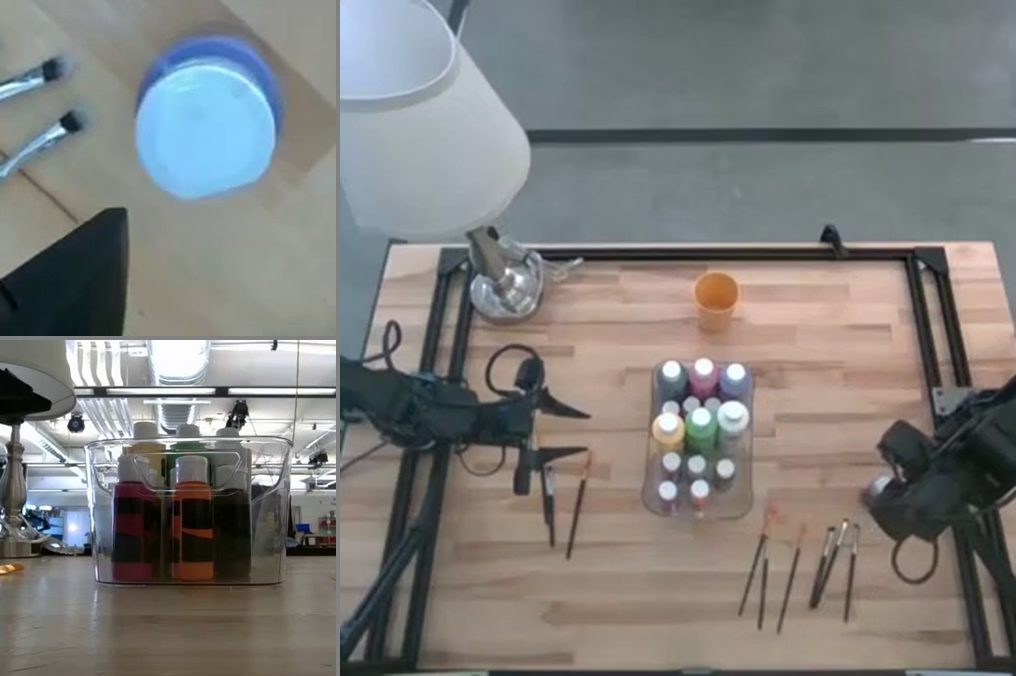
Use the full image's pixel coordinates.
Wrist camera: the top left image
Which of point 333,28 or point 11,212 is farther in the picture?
point 11,212

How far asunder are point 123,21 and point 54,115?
1.67 inches

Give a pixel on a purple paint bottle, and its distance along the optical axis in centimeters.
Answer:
[207, 117], 11.3 centimeters

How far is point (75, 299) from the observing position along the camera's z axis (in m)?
0.07

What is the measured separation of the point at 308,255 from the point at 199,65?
0.13 metres

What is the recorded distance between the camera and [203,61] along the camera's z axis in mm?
116

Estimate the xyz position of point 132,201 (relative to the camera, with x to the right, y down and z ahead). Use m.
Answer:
(-0.013, 0.012, 0.226)

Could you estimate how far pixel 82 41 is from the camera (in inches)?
8.30

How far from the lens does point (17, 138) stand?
0.22 metres

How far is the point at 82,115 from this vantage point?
218mm

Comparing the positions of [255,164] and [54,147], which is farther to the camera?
[54,147]

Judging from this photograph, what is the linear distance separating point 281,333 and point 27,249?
0.339ft

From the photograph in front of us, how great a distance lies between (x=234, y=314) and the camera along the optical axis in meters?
0.23

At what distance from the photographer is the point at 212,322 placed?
9.34 inches

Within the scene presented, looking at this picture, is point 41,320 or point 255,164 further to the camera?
point 255,164

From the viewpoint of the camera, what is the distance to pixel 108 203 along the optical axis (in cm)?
22.7

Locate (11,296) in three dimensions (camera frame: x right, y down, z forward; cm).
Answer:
(-1.8, 1.5, 7.2)

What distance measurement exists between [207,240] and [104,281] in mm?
145
